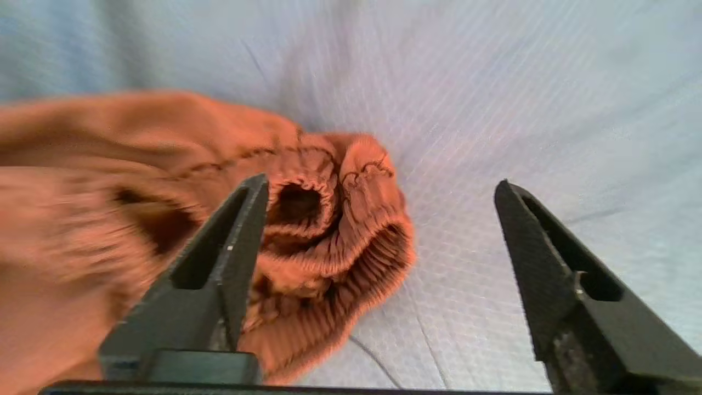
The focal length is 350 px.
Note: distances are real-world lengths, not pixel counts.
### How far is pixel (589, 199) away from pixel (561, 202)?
2.4 centimeters

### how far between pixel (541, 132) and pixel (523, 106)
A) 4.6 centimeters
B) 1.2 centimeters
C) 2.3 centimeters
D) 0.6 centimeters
C

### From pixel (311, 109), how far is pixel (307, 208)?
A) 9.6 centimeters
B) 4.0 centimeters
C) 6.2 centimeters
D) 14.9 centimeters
C

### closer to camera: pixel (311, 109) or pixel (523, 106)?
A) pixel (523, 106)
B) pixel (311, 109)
B

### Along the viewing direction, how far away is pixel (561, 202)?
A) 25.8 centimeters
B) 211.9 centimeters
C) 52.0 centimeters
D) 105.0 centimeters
A

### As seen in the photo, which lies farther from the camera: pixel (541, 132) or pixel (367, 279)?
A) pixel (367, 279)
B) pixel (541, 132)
B

